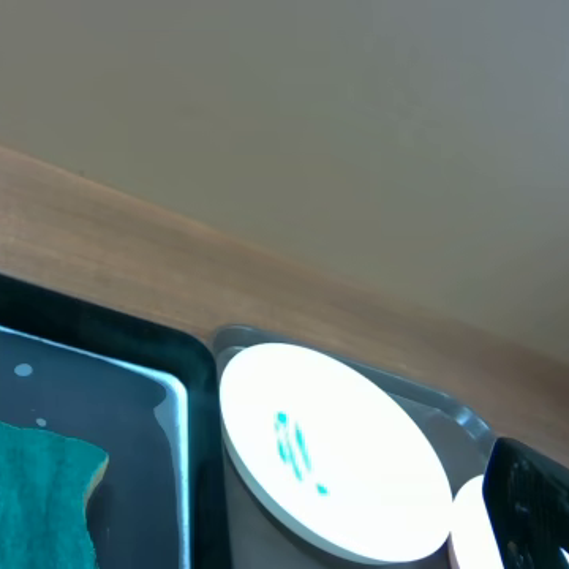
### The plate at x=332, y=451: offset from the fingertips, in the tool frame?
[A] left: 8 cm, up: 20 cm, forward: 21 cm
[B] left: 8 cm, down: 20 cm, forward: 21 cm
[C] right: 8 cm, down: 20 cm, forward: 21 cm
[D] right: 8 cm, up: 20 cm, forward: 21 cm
C

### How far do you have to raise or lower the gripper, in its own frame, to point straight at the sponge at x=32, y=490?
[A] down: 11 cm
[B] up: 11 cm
A

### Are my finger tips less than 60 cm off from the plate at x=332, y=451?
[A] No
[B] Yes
B

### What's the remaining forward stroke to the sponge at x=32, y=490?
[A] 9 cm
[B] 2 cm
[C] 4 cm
A

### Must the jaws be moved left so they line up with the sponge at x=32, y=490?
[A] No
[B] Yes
B

